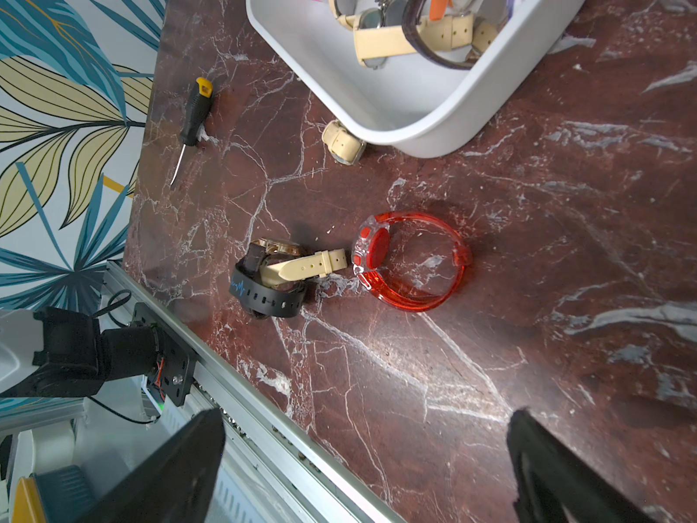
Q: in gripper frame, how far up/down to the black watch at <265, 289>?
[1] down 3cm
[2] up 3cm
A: 1
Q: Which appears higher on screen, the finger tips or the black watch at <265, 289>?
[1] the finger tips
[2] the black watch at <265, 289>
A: 2
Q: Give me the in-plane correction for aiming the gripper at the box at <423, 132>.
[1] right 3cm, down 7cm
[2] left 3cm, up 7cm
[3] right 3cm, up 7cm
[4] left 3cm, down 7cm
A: 3
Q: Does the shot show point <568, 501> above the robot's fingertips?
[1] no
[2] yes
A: 1
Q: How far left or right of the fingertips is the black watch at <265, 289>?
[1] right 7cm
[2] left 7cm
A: 2
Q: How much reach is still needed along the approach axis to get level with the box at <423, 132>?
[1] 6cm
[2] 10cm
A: 2
